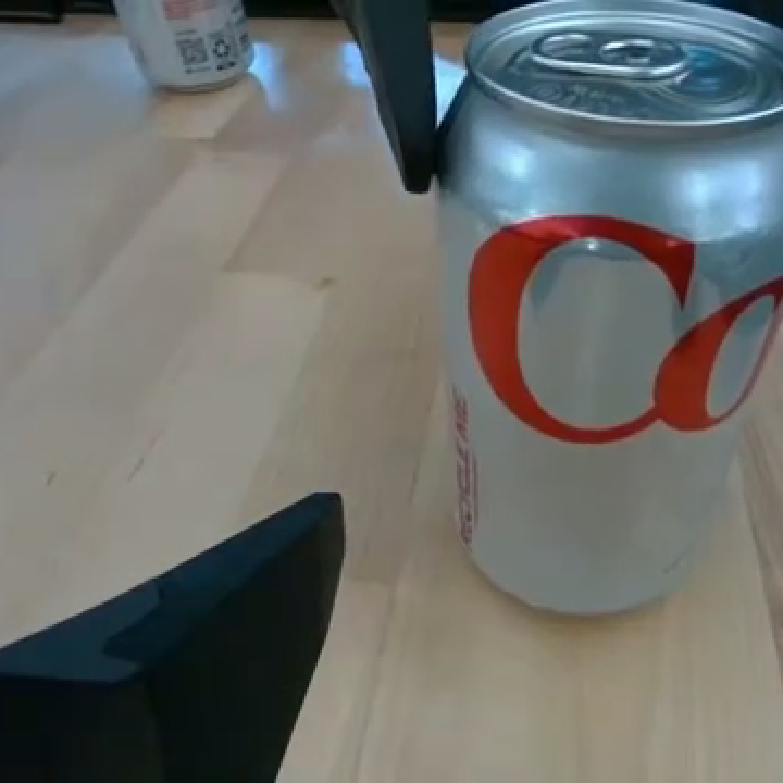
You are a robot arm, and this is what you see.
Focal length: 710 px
Report the horizontal and vertical correction that brings the gripper in line with the can near column 634, row 155. Use mm. Return JSON. Use signs: + is left and down. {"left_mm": -8, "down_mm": -54}
